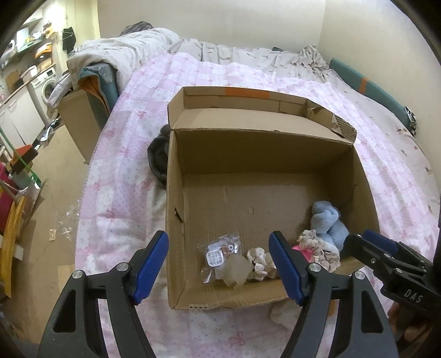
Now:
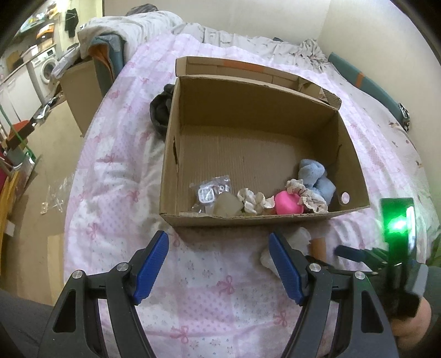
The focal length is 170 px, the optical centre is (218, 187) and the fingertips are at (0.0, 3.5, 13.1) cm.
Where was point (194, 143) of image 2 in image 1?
[199, 196]
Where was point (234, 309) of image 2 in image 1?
[245, 357]
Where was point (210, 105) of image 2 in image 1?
[213, 155]
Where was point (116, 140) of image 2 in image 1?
[115, 192]
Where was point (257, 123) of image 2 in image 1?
[265, 166]
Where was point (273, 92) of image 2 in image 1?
[282, 137]
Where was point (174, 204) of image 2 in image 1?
[182, 270]
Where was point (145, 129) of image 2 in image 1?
[145, 176]
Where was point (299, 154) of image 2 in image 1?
[311, 194]
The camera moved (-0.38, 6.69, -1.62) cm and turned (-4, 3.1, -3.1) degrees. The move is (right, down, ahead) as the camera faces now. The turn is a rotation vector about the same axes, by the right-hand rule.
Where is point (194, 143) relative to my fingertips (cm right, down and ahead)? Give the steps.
Same point in image 1: (199, 196)
Lens distortion: small
Corrected for the turn = (199, 196) rotated by (4, -3.1, 3.1) degrees = (190, 183)
Disparity in y = 183 - 143 = 40 px
Pixels from centre = 183 - 187 = -4 px
Depth = (focal length * move down - pixels from centre * move ahead) / disparity = (170 * 6.69 - (-4) * (-1.62)) / 40 = (1137.3 - 6.48) / 40 = 1130.82 / 40 = 28.3 cm
Right of the camera: about -4.1 cm
Down from the camera: about -7.4 cm
From the fingertips = (right, down, depth) - fingertips = (-4.1, -7.4, 28.3) - (0.0, 3.5, 13.1) = (-4.1, -10.9, 15.2) cm
Would closing now pinch that exact spot? no
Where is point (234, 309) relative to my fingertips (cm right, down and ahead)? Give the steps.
Same point in image 1: (245, 357)
Lens distortion: too large to triangulate
Depth by eye: about 16.9 cm
Right of the camera: about 2.0 cm
Down from the camera: about 15.1 cm
From the fingertips = (right, down, depth) - fingertips = (2.0, 15.1, 16.9) - (0.0, 3.5, 13.1) = (2.0, 11.6, 3.8) cm
Would closing now pinch that exact spot? no
